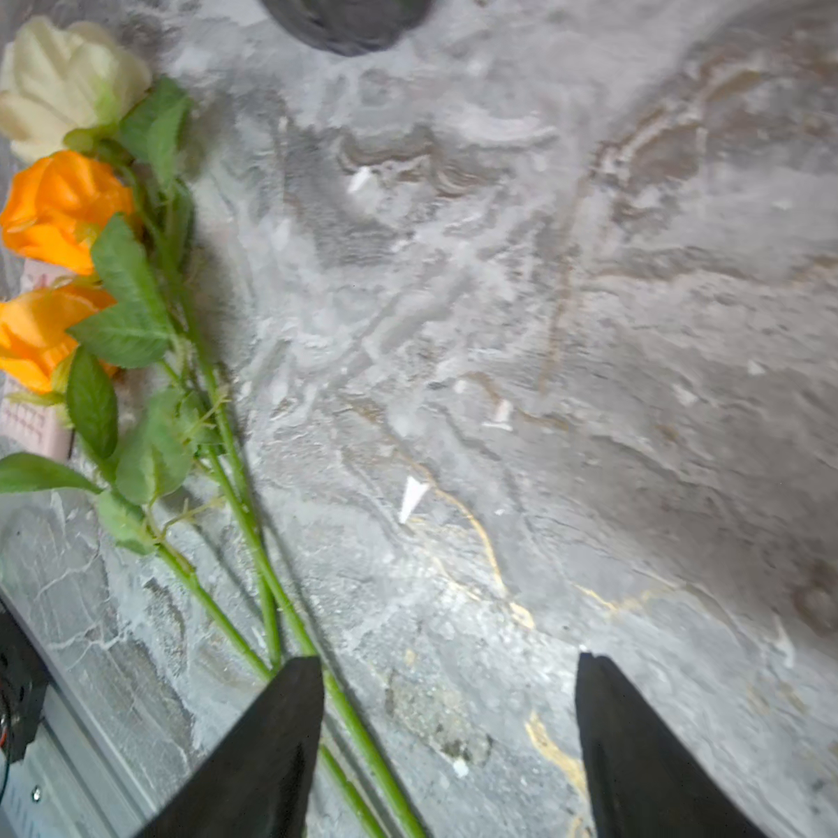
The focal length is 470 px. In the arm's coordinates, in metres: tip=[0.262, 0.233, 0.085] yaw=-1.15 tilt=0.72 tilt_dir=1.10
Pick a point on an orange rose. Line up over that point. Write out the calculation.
Orange rose: pixel (67, 196)
Where the gripper would land: (561, 588)
Gap right in the picture ≈ -0.252 m
Gap up in the picture ≈ 0.168 m
Picture right, in the arm's axes = (cos(yaw), sin(yaw)) = (cos(-1.15), sin(-1.15)) = (0.408, -0.913)
Picture up, in the arm's axes = (-sin(yaw), cos(yaw)) = (0.913, 0.408)
Move = gap right × picture right + gap up × picture up = -0.252 × (0.408, -0.913) + 0.168 × (0.913, 0.408) = (0.051, 0.299) m
Goal = tip + move = (0.262, 0.233) + (0.051, 0.299) = (0.313, 0.532) m
Length of the move = √(0.051² + 0.299²) = 0.303 m
Already lined up (within 0.02 m)? 0.303 ≥ 0.02, so no
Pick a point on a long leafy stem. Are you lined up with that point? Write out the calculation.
Long leafy stem: pixel (179, 440)
Where the gripper would land: (561, 588)
Gap right in the picture ≈ -0.194 m
Gap up in the picture ≈ 0.046 m
Picture right, in the arm's axes = (cos(yaw), sin(yaw)) = (cos(-1.15), sin(-1.15)) = (0.408, -0.913)
Picture up, in the arm's axes = (-sin(yaw), cos(yaw)) = (0.913, 0.408)
Move = gap right × picture right + gap up × picture up = -0.194 × (0.408, -0.913) + 0.046 × (0.913, 0.408) = (-0.037, 0.196) m
Goal = tip + move = (0.262, 0.233) + (-0.037, 0.196) = (0.225, 0.429) m
Length of the move = √((-0.037)² + 0.196²) = 0.199 m
Lined up (within 0.02 m)? 0.199 ≥ 0.02, so no
